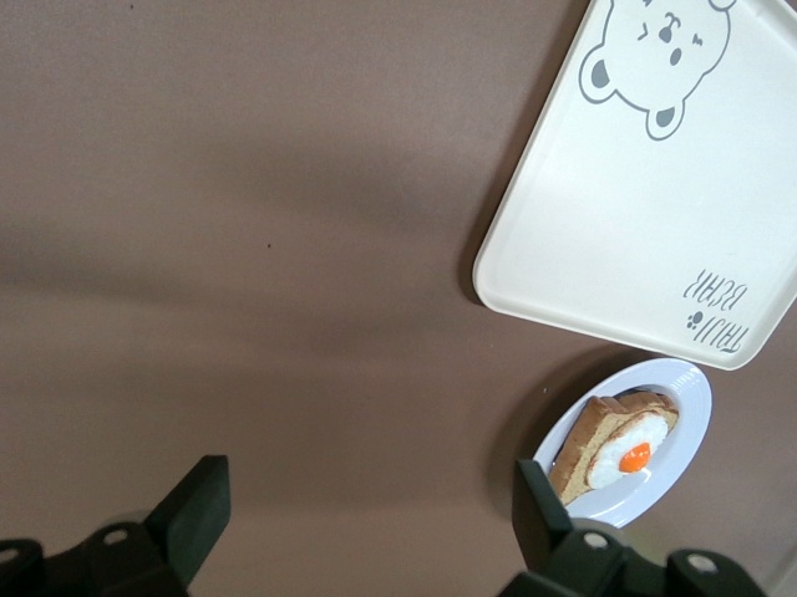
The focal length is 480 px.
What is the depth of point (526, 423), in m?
0.432
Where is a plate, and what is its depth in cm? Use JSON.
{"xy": [615, 504], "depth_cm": 50.0}
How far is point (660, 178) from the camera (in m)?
0.368
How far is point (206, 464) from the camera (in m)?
0.141
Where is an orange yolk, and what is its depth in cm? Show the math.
Position in the image: (631, 463)
Opposite edges: (623, 472), (649, 445)
Apparent size = sqrt((649 - 623)^2 + (472 - 445)^2) = 37 px
Real size ≈ 3.4 cm
Distance = focal length * real size / apparent size = 480 * 3.4 / 37 = 44.1 cm
